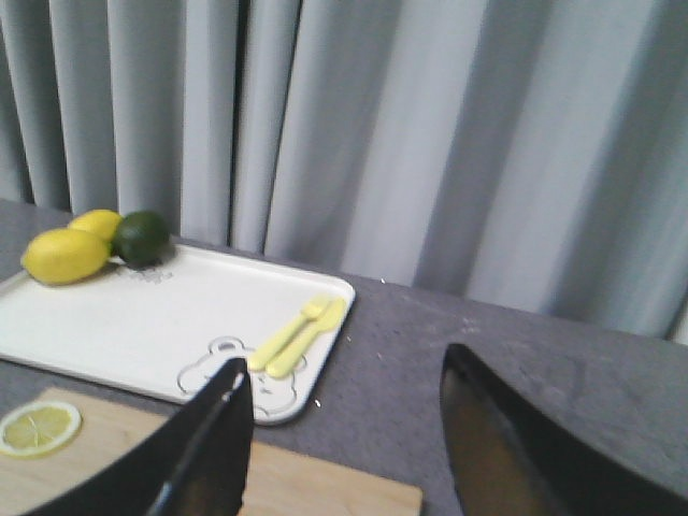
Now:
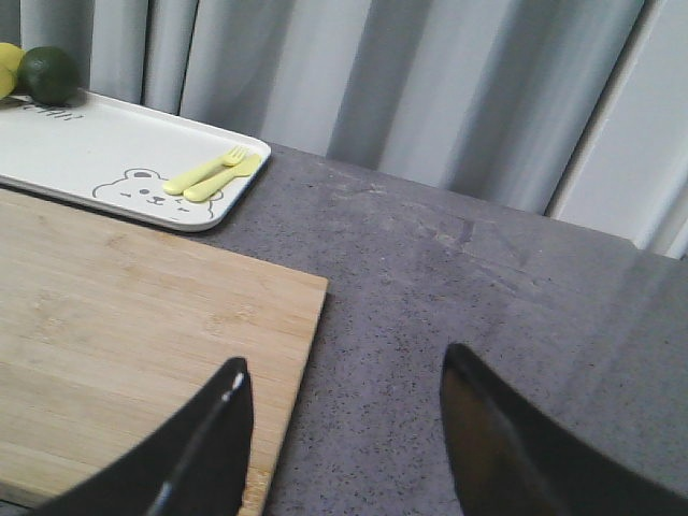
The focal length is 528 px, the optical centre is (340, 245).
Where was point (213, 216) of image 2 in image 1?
[296, 398]
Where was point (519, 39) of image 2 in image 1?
[618, 155]
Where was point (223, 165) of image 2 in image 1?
[306, 319]
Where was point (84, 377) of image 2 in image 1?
out of view
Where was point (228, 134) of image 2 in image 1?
[312, 276]
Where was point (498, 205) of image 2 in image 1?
[610, 332]
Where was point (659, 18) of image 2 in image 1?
out of view
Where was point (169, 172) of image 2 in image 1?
[253, 338]
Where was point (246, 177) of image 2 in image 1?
[330, 333]
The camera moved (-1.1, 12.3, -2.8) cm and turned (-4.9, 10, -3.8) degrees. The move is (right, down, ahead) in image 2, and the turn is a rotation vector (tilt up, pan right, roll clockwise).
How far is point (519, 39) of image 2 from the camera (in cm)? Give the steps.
Match in image 1: (618, 155)
Lens distortion: small
Corrected for the turn = (618, 155) rotated by (4.9, -10, 3.8) degrees = (519, 131)
Shift in y = 131 - 39 = 92 px
Pixels from centre = 131 - 245 = -114 px
Depth = (focal length * move down - pixels from centre * move ahead) / shift = (528 * 12.3 - (-114) * (-2.8)) / 92 = (6494.4 - 319.2) / 92 = 6175.2 / 92 = 67.1 cm
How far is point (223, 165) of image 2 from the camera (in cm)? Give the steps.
Match in image 1: (306, 319)
Lens distortion: small
Corrected for the turn = (306, 319) rotated by (4.9, -10, 3.8) degrees = (209, 269)
Shift in y = 269 - 165 = 104 px
Pixels from centre = 269 - 245 = 24 px
Depth = (focal length * move down - pixels from centre * move ahead) / shift = (528 * 12.3 - 24 * (-2.8)) / 104 = (6494.4 - (-67.2)) / 104 = 6561.6 / 104 = 63.1 cm
